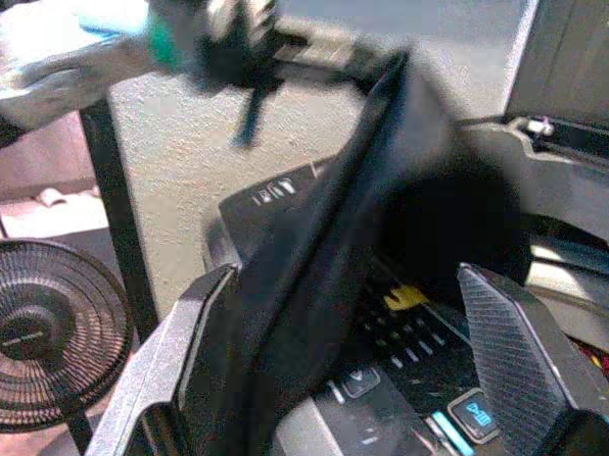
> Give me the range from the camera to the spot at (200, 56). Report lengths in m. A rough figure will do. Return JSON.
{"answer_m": 0.23}
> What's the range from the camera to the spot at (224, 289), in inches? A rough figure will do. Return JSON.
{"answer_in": 4}
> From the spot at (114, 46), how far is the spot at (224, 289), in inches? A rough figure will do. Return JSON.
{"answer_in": 8}
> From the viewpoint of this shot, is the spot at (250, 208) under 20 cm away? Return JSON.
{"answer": false}
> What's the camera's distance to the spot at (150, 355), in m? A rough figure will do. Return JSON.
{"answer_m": 0.07}
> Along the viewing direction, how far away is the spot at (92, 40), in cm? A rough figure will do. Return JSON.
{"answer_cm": 23}
